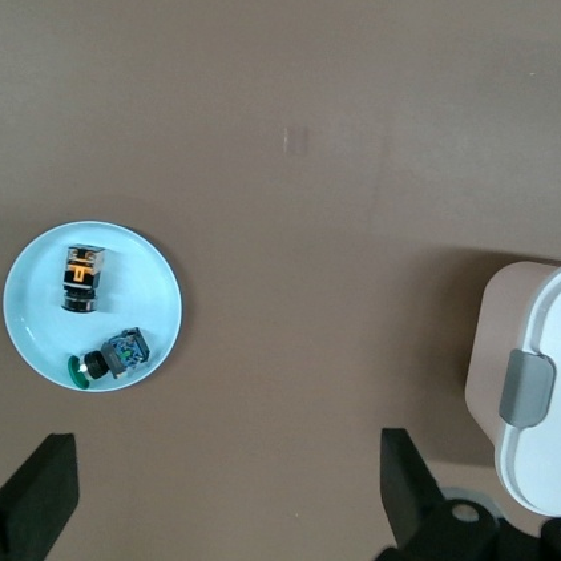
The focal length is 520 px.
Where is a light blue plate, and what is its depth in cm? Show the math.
Location: (137, 289)
Edges: (3, 307), (181, 307)
Span in pixels = 181 − 3 = 178 px
Physical span ≈ 18.7 cm
Distance from the camera = focal length × physical span / span in pixels = 520 × 18.7 / 178 = 54.6 cm
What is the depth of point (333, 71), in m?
0.534
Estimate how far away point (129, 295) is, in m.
0.555
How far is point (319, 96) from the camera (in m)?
0.537
